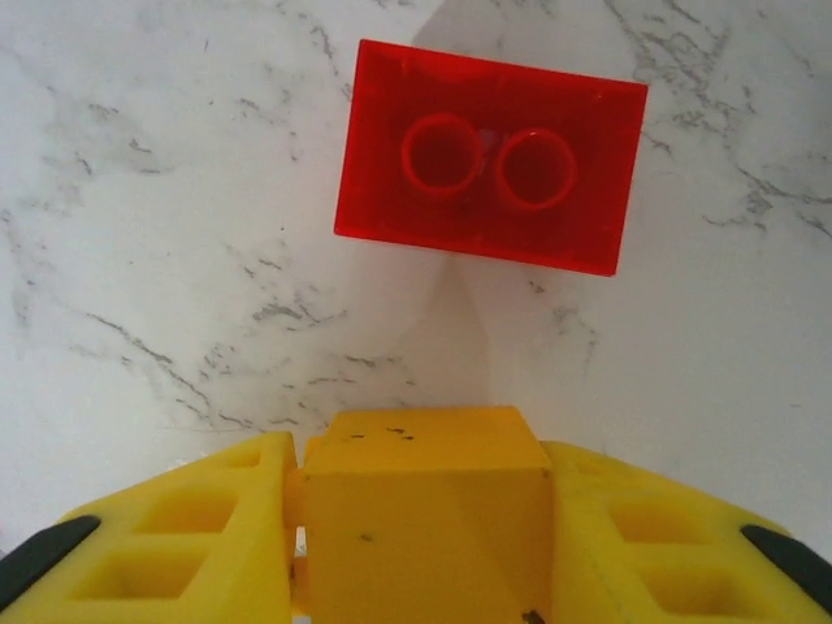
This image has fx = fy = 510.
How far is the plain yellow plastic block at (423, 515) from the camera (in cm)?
8.0
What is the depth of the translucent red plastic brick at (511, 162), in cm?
8.5
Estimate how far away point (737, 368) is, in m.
0.110
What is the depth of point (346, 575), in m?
0.081
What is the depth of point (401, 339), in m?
0.109
